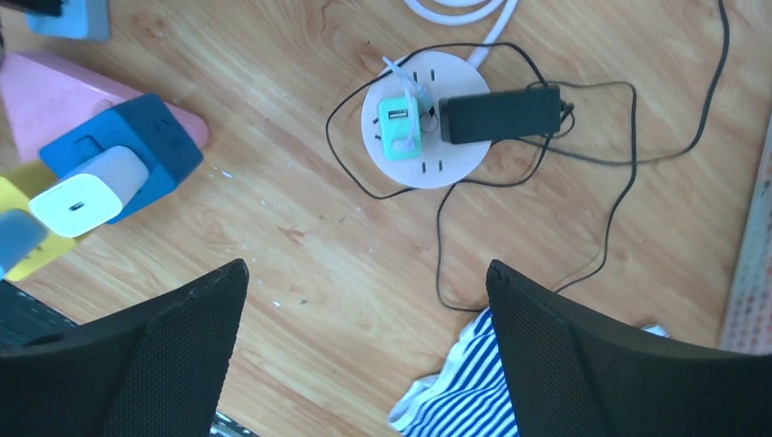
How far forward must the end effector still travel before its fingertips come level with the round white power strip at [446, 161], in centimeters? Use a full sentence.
The approach depth from the fingertips to the round white power strip at [446, 161] is about 14.5 cm.
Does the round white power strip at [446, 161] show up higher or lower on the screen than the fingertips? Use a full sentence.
The round white power strip at [446, 161] is higher in the shot.
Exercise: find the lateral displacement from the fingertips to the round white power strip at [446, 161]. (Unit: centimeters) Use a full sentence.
Compared with the fingertips, the round white power strip at [446, 161] sits off to the side by 5.4 cm to the right.
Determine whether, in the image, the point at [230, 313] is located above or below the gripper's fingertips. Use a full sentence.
In the image, the point at [230, 313] is below the gripper's fingertips.
